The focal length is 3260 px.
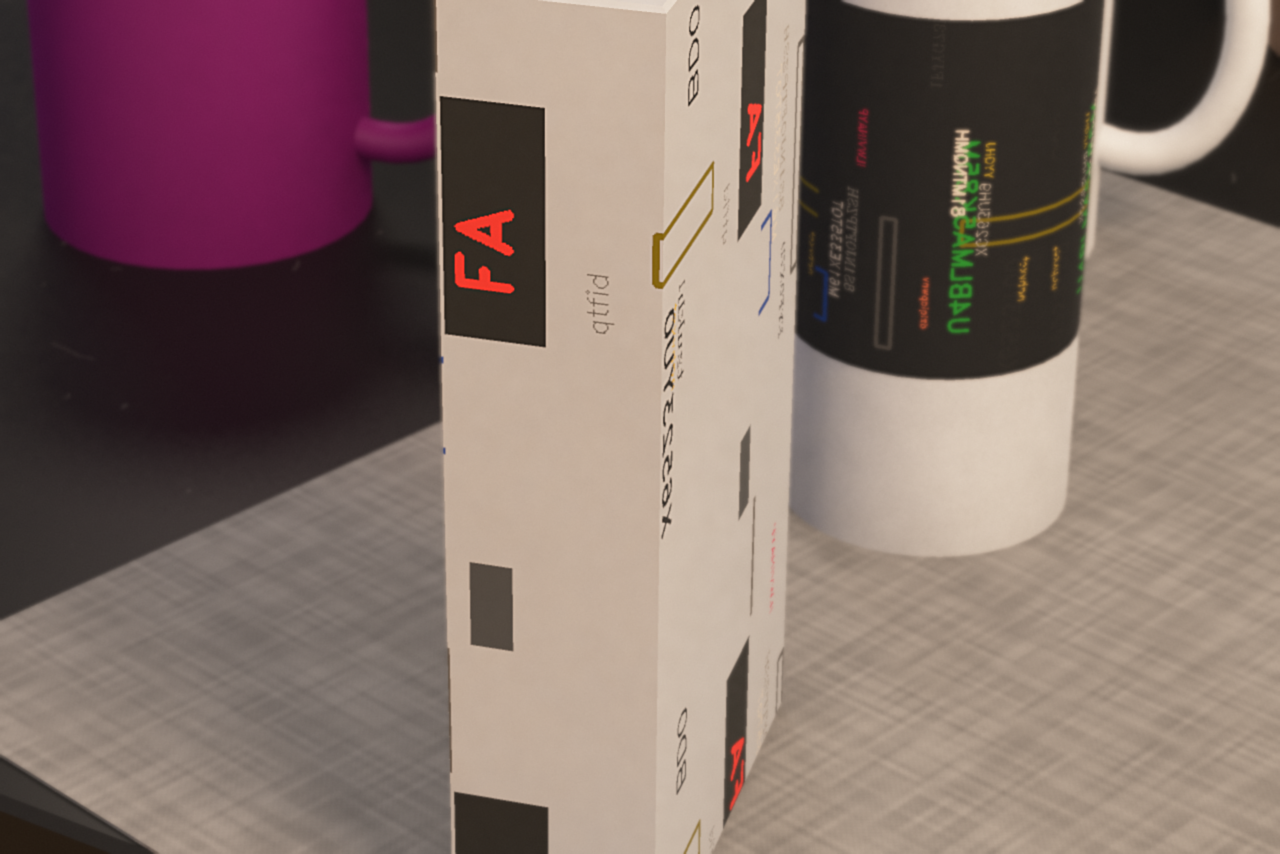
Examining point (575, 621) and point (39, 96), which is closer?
point (575, 621)

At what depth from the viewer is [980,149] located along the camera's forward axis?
2.037 ft

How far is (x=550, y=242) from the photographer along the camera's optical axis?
1.570 feet

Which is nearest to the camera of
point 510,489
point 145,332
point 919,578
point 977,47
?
point 510,489

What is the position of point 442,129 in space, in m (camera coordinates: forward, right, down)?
(0.475, -0.029, -0.043)

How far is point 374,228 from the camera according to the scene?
2.648 ft

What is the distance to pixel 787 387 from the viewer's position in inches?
22.68

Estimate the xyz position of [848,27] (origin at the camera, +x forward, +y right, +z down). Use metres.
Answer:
(0.619, 0.040, -0.076)

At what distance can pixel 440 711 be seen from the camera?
1.994 ft

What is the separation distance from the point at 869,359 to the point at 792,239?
8.6 cm

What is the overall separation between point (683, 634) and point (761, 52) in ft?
0.307

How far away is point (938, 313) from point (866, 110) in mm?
43

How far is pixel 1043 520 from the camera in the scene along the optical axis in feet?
2.199

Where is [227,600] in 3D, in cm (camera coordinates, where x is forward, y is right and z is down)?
(64.4, -8.1, 3.4)

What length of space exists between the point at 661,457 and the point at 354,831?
0.389 ft

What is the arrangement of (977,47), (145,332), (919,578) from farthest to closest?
(145,332) → (919,578) → (977,47)

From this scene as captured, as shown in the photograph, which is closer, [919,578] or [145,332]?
[919,578]

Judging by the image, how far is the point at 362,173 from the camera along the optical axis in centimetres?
80.6

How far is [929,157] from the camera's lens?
62.2 centimetres

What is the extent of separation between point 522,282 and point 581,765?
84 mm

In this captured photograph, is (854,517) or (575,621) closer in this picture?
(575,621)

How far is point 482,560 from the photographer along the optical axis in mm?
507

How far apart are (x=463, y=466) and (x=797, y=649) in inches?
5.75
